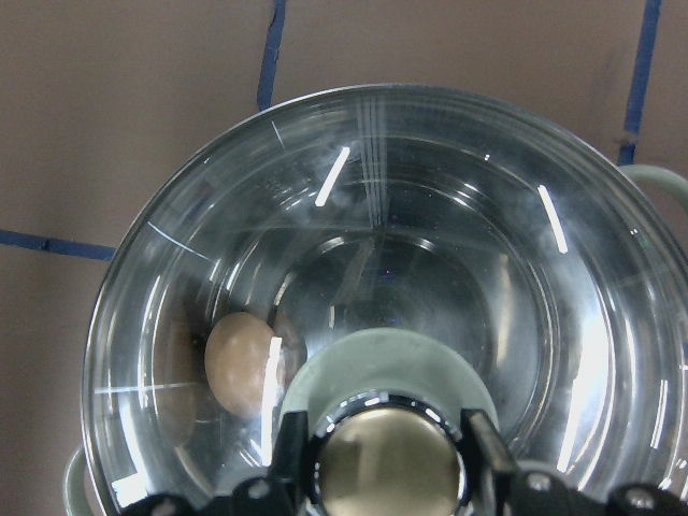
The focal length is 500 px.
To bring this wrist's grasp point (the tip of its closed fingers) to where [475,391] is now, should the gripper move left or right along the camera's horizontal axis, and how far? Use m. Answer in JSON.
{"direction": "right", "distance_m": 0.028}

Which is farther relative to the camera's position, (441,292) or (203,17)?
(203,17)

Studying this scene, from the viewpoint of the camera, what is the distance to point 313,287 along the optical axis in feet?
0.917

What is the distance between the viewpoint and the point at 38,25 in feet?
1.127

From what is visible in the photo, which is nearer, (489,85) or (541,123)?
(541,123)

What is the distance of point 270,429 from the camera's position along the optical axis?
263 millimetres

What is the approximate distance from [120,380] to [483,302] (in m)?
0.185

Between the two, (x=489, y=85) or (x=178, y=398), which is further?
(x=489, y=85)

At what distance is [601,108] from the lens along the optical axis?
0.321 meters

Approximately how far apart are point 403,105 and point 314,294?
126 mm

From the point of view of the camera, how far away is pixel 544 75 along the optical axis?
32.3 centimetres

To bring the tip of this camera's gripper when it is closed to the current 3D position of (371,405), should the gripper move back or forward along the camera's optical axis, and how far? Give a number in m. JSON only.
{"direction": "back", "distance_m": 0.024}

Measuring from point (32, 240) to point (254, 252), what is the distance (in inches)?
7.99

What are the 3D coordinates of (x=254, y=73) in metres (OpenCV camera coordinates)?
(-0.065, -0.122, 0.335)

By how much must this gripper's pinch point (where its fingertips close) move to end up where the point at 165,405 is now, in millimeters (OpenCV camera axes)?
(-92, 6, 57)

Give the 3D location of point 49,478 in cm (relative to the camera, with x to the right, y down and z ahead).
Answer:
(-21.2, 15.8, 34.8)

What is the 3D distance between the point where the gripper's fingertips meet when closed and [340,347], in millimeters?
33

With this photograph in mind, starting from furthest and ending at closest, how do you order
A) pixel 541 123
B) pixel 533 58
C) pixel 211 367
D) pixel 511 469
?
1. pixel 533 58
2. pixel 211 367
3. pixel 541 123
4. pixel 511 469

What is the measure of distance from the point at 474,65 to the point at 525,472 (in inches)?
10.92

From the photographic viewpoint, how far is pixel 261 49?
33.4cm

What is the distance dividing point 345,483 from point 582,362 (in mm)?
146

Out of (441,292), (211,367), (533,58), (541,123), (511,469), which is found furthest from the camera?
(533,58)

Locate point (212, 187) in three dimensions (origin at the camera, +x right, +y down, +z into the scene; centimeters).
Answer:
(-5.6, -2.7, 20.3)

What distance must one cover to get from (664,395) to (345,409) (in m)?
0.137

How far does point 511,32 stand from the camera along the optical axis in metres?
0.324

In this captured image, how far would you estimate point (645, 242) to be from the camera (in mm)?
185

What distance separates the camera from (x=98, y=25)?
341 millimetres
